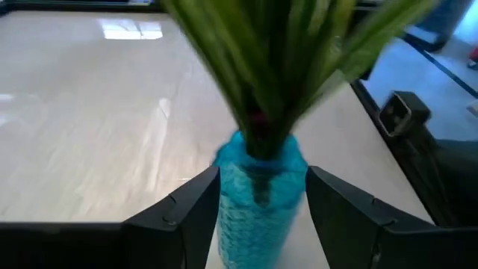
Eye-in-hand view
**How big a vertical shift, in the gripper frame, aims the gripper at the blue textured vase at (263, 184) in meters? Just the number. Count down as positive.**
0.004

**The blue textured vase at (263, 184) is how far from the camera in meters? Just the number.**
0.114

